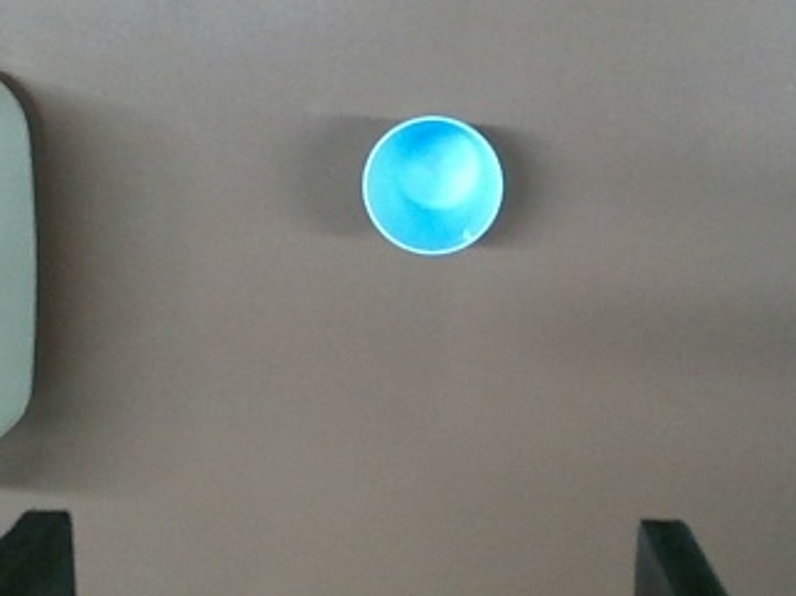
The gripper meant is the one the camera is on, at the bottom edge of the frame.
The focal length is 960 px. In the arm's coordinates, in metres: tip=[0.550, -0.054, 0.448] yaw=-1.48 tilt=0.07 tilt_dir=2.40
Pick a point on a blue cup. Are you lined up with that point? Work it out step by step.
Blue cup: at (434, 173)
Going straight down, the gripper lands at: (437, 215)
Gap right in the picture ~ -0.002 m
Gap up in the picture ~ 0.025 m
Picture right, in the arm's axes = (cos(yaw), sin(yaw)) = (cos(-1.48), sin(-1.48)) = (0.091, -0.996)
Picture up, in the arm's axes = (-sin(yaw), cos(yaw)) = (0.996, 0.091)
Move = gap right * picture right + gap up * picture up = -0.002 * (0.091, -0.996) + 0.025 * (0.996, 0.091) = (0.025, 0.004) m
New position = tip + move = (0.550, -0.054) + (0.025, 0.004) = (0.575, -0.050) m
Length of the move = sqrt(0.025**2 + 0.004**2) = 0.025 m
Lined up (within 0.02 m)? 0.025 >= 0.02, so no
